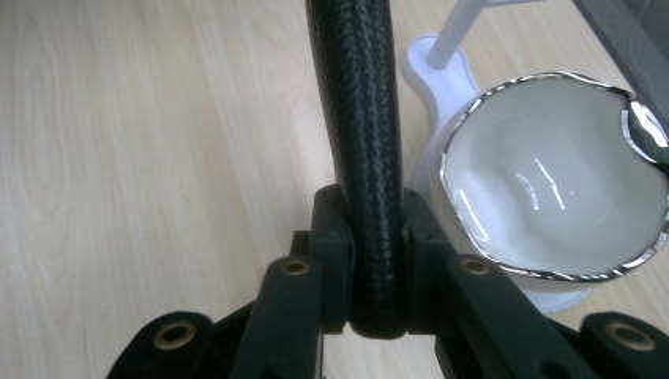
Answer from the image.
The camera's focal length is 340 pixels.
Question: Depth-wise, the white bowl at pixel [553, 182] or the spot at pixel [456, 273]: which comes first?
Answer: the spot at pixel [456, 273]

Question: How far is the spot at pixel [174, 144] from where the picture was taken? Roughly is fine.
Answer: 26cm

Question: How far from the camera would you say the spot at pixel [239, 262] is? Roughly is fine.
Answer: 24cm

